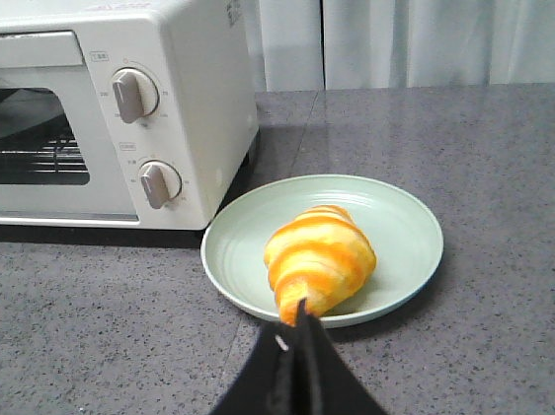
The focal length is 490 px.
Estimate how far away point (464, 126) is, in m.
0.598
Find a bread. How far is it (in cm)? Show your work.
Location: (318, 261)
Edges: (272, 291), (362, 230)
Size in the image = √((362 − 272)² + (291 − 230)²) = 109 px
Actual size ≈ 7.9 cm
Depth = focal length × actual size ÷ size in the image = 490 × 7.9 ÷ 109 = 35.5 cm
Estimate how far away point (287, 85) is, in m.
0.749
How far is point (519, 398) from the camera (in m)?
0.294
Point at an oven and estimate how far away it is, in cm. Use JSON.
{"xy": [100, 109], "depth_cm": 37.1}
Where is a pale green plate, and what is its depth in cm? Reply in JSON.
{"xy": [410, 222], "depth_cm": 42.5}
